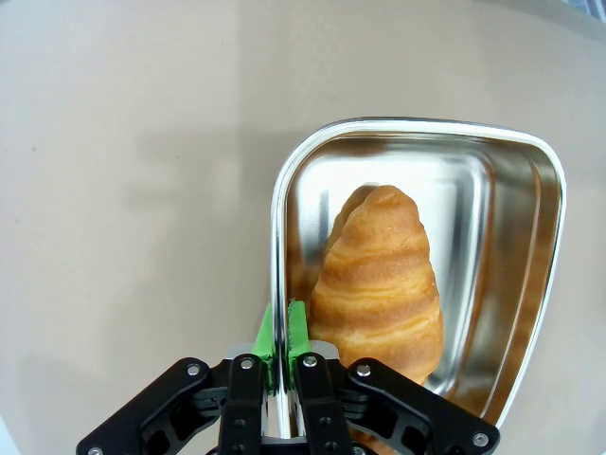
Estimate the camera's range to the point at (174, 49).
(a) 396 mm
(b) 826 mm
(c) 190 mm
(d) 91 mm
(c) 190 mm
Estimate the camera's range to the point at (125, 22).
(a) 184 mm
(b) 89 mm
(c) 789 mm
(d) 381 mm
(a) 184 mm
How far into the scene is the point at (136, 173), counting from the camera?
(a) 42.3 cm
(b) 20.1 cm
(b) 20.1 cm
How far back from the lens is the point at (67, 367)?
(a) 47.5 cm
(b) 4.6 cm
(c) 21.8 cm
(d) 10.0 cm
(c) 21.8 cm
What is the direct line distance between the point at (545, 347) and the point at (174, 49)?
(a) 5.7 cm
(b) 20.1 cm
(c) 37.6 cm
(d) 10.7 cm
(c) 37.6 cm
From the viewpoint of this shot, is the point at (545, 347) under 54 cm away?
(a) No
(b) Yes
(b) Yes
